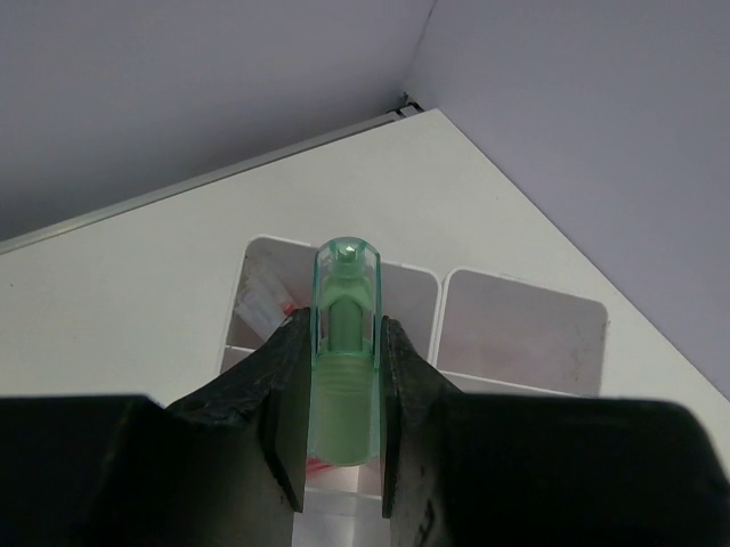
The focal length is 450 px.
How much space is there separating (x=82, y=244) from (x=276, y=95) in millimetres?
218

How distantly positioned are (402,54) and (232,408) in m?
0.509

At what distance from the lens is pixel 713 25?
11.99 inches

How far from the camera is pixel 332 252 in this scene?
0.142 meters

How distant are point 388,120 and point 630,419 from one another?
52.6 cm

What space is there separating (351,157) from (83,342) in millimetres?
280

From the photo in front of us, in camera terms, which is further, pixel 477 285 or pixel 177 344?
pixel 177 344

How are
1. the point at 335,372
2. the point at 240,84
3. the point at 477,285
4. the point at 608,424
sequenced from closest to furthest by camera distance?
the point at 608,424 < the point at 335,372 < the point at 477,285 < the point at 240,84

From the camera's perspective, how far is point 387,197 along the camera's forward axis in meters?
0.425

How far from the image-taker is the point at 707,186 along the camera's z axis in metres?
0.345

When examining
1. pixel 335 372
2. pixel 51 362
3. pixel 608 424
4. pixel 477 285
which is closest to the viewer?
pixel 608 424

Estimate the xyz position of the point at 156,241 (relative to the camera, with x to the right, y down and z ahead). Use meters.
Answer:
(-0.158, -0.028, 0.339)

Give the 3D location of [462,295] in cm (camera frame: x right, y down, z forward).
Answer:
(5.1, 0.9, 23.5)

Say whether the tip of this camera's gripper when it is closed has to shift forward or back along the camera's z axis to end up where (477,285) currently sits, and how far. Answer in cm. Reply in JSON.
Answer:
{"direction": "forward", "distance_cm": 7.9}

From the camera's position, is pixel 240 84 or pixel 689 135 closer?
pixel 689 135

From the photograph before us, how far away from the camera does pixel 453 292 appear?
0.233 m

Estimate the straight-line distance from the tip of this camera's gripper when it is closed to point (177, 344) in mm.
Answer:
196

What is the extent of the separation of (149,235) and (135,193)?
0.289ft

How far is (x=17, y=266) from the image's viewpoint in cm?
30.2

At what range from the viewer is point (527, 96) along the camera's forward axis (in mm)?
429

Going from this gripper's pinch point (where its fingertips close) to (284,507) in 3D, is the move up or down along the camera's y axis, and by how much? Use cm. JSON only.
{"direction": "down", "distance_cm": 3.0}

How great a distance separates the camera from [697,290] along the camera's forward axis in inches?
15.06

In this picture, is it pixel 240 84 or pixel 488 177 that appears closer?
pixel 240 84

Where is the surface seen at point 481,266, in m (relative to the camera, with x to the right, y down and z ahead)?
(0.107, -0.011, 0.410)

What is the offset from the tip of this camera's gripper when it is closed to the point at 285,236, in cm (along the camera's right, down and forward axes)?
(-6.0, -5.1, 22.2)

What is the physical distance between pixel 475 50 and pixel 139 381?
42.6cm

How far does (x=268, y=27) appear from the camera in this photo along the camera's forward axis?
36.4 cm
